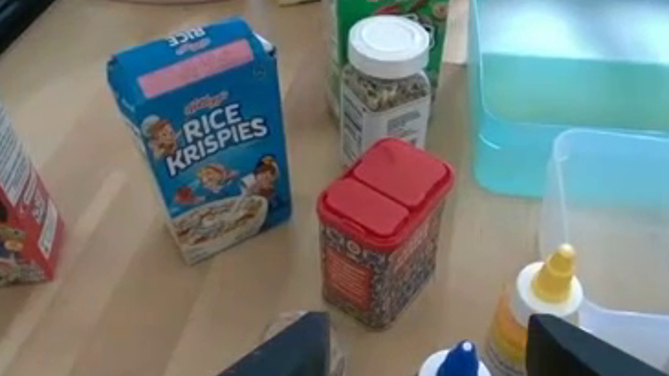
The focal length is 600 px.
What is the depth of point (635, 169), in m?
0.362
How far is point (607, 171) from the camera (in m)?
0.365
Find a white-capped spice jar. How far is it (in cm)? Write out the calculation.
Location: (385, 109)
Endpoints: (341, 89), (431, 89)
Size in the image = 431 - 341 = 90 px
Physical size ≈ 5.3 cm
Distance = focal length * physical size / size in the image = 600 * 5.3 / 90 = 35.3 cm
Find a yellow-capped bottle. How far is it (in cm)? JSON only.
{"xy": [543, 292], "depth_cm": 23.6}
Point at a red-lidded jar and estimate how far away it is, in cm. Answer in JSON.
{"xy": [380, 208], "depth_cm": 28.5}
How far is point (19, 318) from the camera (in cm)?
33.0
